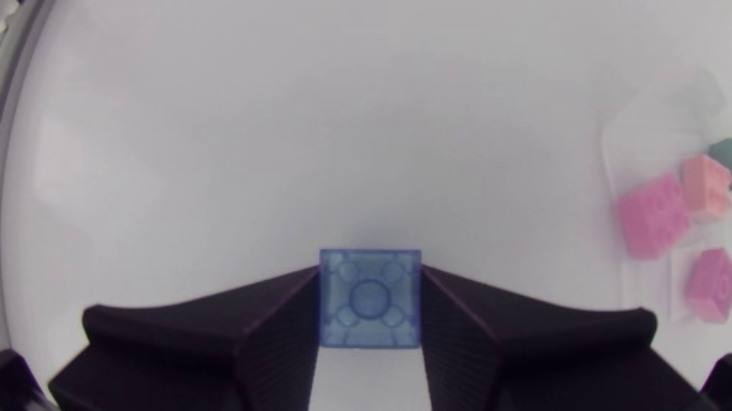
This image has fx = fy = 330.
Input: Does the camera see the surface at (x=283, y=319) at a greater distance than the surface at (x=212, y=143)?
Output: nope
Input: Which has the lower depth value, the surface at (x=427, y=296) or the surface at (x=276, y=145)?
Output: the surface at (x=427, y=296)
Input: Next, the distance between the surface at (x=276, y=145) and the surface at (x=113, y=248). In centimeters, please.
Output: approximately 10.2 centimeters
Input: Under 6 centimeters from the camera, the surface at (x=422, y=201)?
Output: nope
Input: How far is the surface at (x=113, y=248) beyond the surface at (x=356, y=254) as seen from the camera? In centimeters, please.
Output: approximately 3.6 centimeters
